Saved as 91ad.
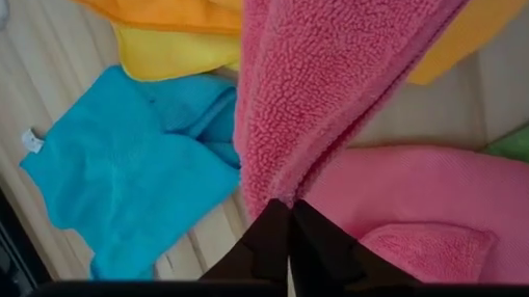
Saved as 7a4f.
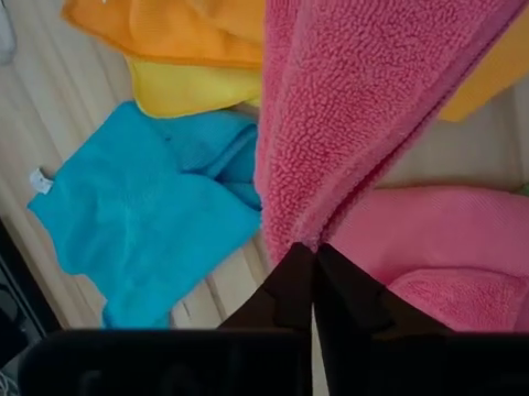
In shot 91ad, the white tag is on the left.
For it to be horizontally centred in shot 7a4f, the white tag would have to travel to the right.
